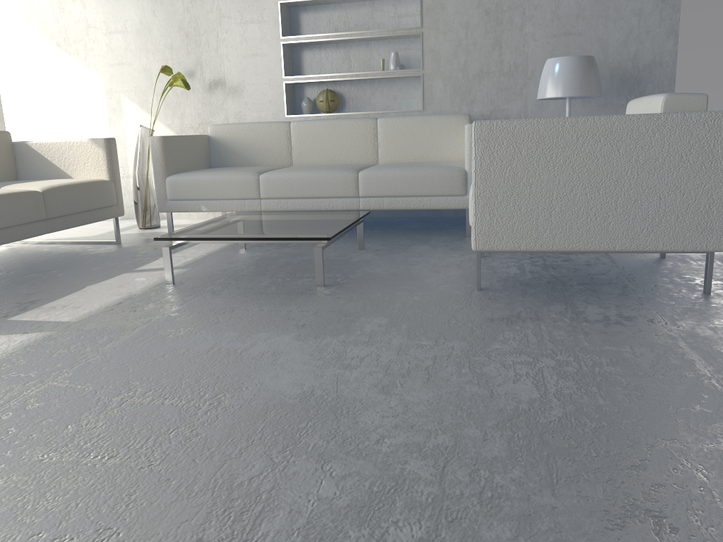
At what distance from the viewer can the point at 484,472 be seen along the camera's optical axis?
1.06 meters

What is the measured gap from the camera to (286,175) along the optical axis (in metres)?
3.46

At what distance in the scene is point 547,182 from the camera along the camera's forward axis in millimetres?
2052

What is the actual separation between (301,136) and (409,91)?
83 centimetres

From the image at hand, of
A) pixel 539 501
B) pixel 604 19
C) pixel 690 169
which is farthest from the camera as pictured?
pixel 604 19

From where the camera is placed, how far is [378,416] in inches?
50.7

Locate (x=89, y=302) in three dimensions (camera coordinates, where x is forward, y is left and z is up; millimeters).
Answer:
(2292, 996, -115)

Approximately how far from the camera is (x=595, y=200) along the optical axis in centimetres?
203

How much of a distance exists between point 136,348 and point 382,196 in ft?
6.16

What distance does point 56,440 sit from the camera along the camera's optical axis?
124 centimetres

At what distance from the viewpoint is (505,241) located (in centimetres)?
212

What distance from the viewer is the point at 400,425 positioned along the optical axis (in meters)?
1.24

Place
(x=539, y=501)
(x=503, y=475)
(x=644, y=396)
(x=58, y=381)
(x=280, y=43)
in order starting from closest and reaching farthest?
(x=539, y=501) < (x=503, y=475) < (x=644, y=396) < (x=58, y=381) < (x=280, y=43)

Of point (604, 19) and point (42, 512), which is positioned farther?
point (604, 19)

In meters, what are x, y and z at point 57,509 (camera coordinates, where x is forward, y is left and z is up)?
(1.00, 0.49, -0.38)

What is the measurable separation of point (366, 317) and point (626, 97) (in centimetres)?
268

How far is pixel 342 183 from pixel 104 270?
1286 mm

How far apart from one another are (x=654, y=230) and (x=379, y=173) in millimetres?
1624

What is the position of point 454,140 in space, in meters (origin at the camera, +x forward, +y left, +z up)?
(3.81, -0.57, 0.79)

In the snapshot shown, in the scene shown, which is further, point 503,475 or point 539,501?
point 503,475

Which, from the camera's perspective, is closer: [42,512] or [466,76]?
[42,512]

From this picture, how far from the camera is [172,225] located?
3.70 m

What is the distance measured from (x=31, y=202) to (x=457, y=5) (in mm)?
2678
